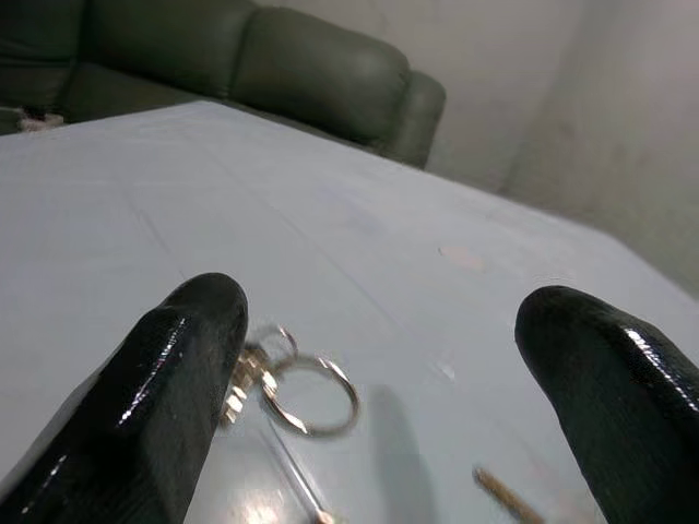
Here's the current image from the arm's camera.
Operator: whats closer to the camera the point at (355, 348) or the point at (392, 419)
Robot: The point at (392, 419).
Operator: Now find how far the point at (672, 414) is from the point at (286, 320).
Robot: 19 centimetres.
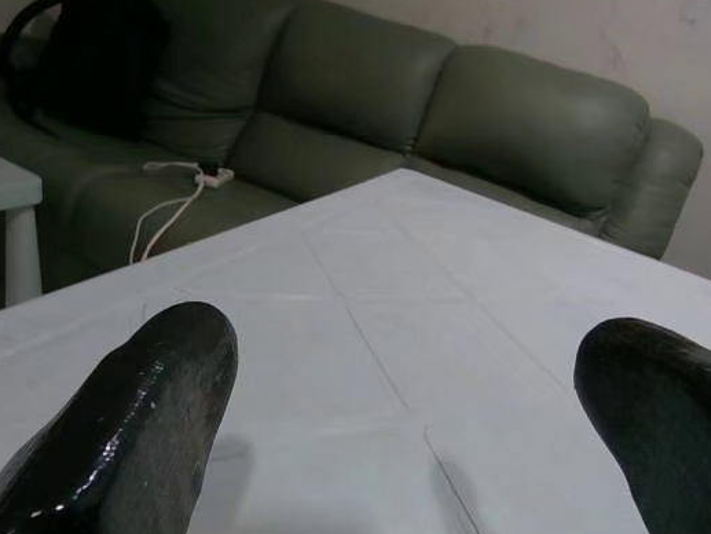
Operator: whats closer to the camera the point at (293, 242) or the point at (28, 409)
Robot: The point at (28, 409).
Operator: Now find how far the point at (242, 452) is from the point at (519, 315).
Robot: 26 centimetres.
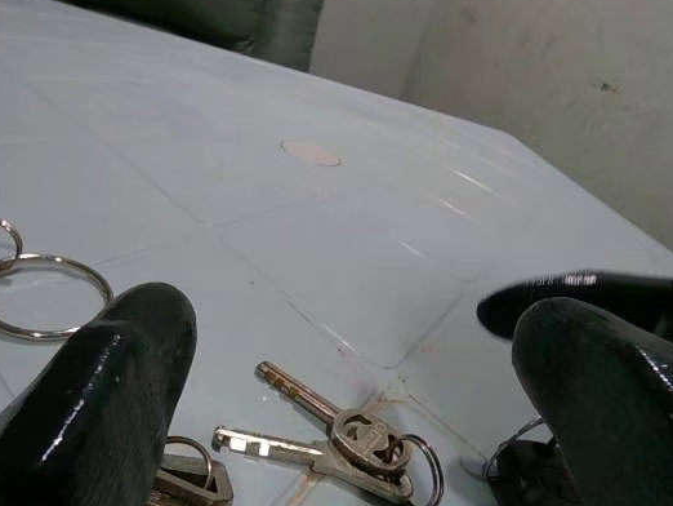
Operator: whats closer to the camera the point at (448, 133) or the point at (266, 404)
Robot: The point at (266, 404).
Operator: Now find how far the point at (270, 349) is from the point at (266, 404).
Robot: 3 centimetres.
